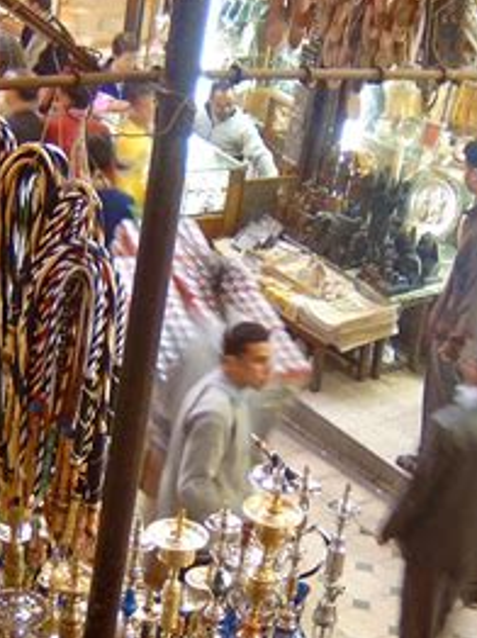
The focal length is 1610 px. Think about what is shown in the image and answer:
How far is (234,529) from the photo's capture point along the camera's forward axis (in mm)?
6245

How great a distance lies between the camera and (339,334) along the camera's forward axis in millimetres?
9808

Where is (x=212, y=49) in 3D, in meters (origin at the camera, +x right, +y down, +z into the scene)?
(-0.20, -2.11, 12.77)

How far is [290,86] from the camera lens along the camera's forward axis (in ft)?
37.4

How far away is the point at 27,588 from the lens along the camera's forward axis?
594 cm

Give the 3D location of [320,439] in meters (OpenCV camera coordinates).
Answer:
(0.50, 0.74, 9.78)

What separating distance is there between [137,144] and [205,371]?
3038 millimetres

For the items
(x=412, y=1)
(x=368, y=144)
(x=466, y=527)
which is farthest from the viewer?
(x=368, y=144)

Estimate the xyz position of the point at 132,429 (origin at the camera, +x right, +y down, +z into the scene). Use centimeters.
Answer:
(-30, 32, 460)

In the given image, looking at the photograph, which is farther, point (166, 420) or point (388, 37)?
point (388, 37)

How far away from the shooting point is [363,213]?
10.6m

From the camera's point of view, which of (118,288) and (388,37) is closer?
(118,288)

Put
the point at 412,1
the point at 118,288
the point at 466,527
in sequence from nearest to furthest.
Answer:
1. the point at 118,288
2. the point at 466,527
3. the point at 412,1

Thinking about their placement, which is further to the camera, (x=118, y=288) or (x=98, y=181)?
(x=98, y=181)

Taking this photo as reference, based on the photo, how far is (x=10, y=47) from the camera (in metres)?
10.6

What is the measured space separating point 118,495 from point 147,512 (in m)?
3.18

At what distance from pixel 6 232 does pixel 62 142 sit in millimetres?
988

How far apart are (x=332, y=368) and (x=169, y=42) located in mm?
6313

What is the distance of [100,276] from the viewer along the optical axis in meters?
5.20

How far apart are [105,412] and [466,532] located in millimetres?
1987

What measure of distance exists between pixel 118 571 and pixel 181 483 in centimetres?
165

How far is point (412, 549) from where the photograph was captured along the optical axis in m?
6.81

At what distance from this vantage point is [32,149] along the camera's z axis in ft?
17.5
